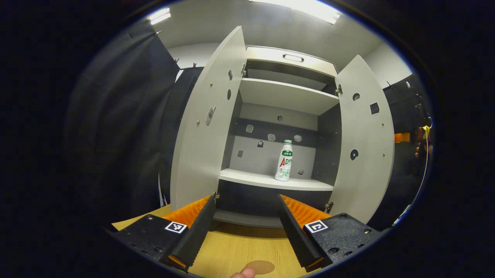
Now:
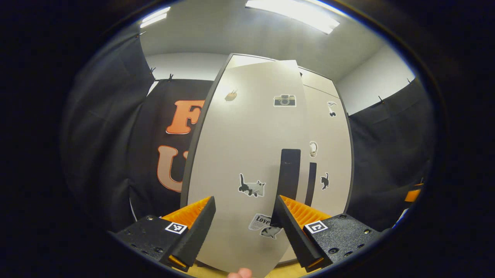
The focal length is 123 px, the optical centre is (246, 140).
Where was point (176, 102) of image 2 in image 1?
hidden
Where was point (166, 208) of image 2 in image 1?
hidden
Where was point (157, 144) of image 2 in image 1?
hidden
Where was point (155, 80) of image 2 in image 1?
[180, 69]
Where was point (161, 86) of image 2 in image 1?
[186, 74]
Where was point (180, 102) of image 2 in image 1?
hidden
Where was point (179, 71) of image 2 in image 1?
[202, 60]
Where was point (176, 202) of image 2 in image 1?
hidden
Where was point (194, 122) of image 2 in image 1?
hidden
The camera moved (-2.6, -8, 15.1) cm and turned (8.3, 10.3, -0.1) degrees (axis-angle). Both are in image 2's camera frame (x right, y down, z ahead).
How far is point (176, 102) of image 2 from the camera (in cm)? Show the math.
Match in image 1: hidden, so can't triangulate
Depth: about 79.2 cm
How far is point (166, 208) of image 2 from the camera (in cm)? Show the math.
Match in image 1: hidden, so can't triangulate
Depth: about 58.9 cm
